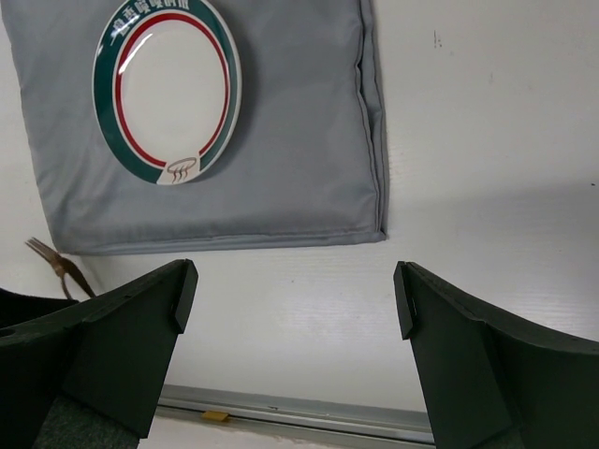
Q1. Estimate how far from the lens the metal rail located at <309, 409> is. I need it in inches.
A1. 16.0

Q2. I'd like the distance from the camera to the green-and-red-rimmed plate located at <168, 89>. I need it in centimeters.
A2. 39.9

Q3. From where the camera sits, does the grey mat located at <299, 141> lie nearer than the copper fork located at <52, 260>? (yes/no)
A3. Yes

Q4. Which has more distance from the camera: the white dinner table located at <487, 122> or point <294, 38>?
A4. point <294, 38>

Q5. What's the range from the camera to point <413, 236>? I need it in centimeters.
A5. 33.2

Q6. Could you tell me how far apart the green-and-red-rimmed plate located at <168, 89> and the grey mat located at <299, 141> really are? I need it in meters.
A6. 0.166

